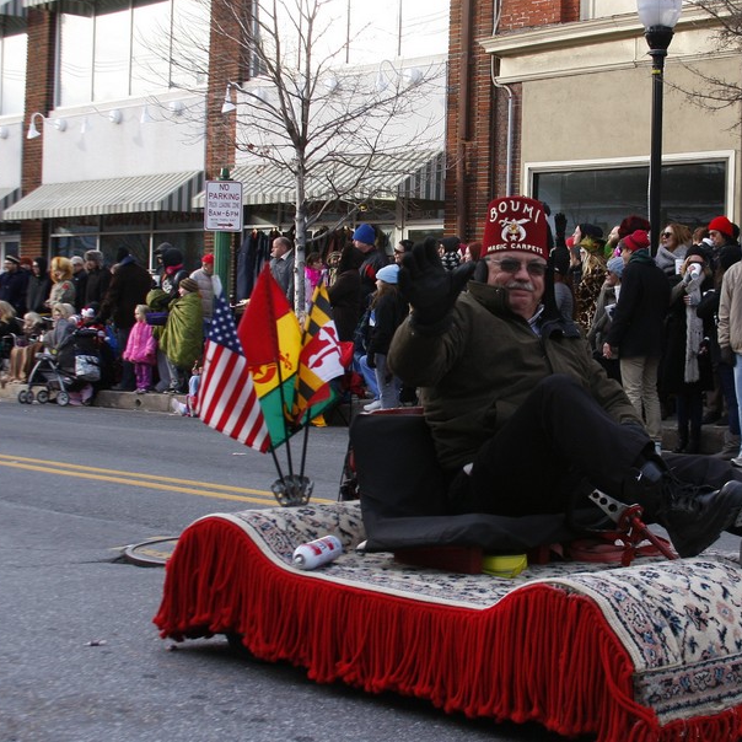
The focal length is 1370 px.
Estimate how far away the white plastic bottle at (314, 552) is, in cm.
500.8
